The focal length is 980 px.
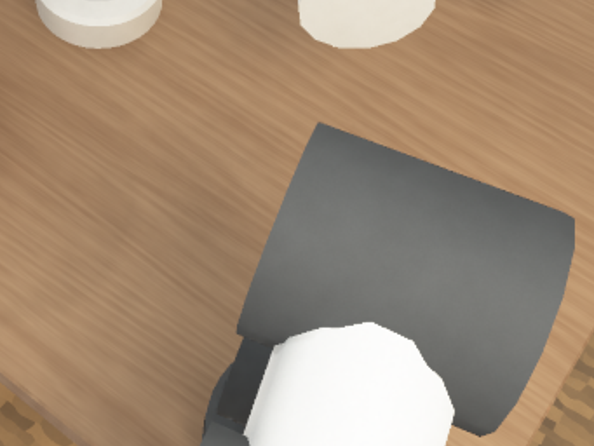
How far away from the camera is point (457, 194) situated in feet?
1.170

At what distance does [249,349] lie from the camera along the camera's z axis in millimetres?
468

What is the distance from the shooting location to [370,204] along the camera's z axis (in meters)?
0.345

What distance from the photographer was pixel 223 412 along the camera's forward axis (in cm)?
48.9

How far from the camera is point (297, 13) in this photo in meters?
0.798

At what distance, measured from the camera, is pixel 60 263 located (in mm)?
659

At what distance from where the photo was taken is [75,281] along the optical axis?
655mm
